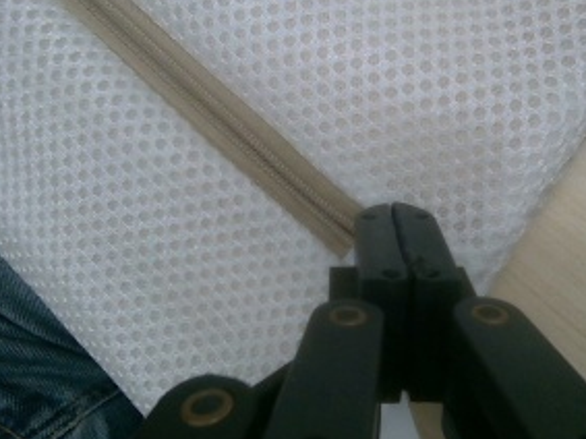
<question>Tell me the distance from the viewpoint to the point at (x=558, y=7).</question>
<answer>Somewhere near 0.10 meters.</answer>
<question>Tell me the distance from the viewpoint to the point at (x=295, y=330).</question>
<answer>Somewhere near 0.10 meters.</answer>
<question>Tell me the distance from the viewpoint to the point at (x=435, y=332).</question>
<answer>Somewhere near 0.07 meters.</answer>
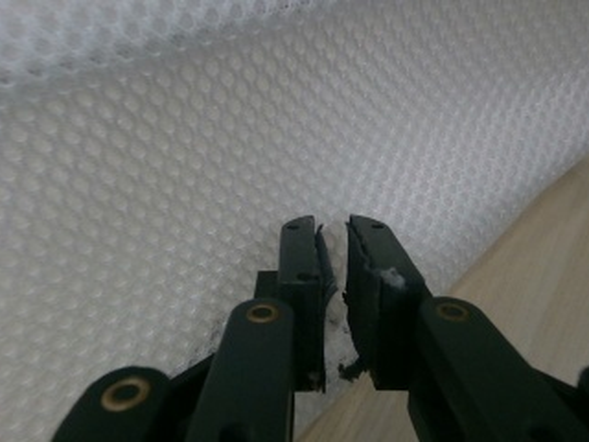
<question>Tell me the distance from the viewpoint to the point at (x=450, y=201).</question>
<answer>Somewhere near 0.13 meters.</answer>
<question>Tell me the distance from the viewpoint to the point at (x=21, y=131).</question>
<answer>Somewhere near 0.09 meters.</answer>
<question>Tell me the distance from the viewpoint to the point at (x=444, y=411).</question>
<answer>Somewhere near 0.07 meters.</answer>
